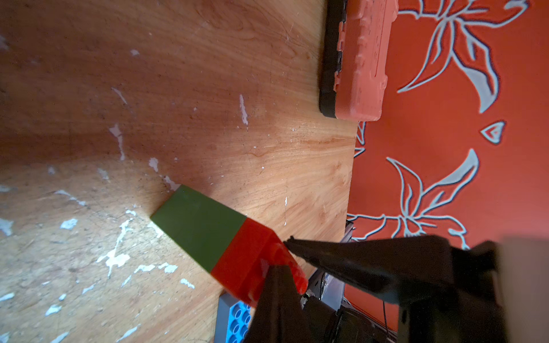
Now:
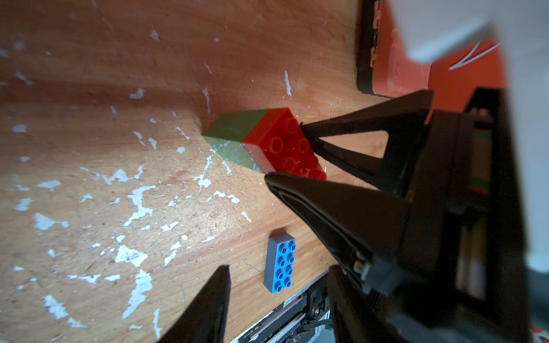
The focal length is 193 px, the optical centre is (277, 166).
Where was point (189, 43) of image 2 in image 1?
[80, 55]
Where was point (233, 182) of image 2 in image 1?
[166, 246]
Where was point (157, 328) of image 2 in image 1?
out of view
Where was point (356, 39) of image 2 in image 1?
[320, 58]
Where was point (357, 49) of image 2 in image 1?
[320, 70]
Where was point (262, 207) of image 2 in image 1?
hidden
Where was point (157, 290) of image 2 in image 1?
out of view
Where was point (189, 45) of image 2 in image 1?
[80, 58]
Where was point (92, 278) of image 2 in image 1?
out of view
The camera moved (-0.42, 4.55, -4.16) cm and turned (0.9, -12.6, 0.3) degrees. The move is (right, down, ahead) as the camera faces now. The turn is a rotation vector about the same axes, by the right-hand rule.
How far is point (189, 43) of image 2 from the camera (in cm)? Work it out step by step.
Same point in image 1: (80, 55)
Lens distortion: small, but non-square pixels can throw off triangulation
Estimated depth ~ 16.2 cm
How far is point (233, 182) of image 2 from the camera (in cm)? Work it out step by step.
Same point in image 1: (166, 246)
Lens distortion: small
Without the rotation = (166, 246) rotated by (-0.9, 12.6, -0.3) degrees = (217, 242)
Shift in y = 242 - 182 = 60 px
Pixels from centre = 242 - 166 = 76 px
Depth = (focal length * move down - pixels from centre * move ahead) / shift = (193 * 4.55 - 76 * (-4.16)) / 60 = (878.15 - (-316.16)) / 60 = 1194.31 / 60 = 19.9 cm
